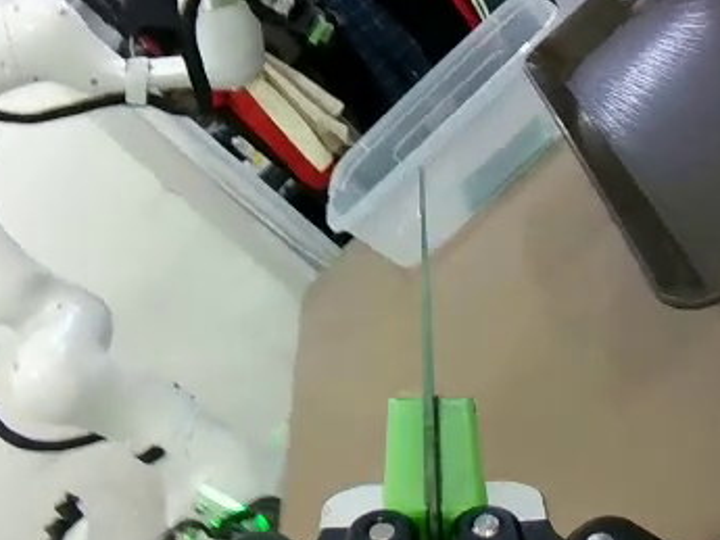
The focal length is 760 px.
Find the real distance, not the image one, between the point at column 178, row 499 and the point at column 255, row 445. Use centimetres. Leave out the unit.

13.5

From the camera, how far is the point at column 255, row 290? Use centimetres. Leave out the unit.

206.0

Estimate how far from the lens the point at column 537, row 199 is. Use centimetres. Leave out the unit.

69.9

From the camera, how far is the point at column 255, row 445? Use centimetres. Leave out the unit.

104.8

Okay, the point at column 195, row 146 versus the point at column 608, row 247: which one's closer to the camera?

point at column 608, row 247

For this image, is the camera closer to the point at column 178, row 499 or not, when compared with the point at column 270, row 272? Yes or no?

Yes.

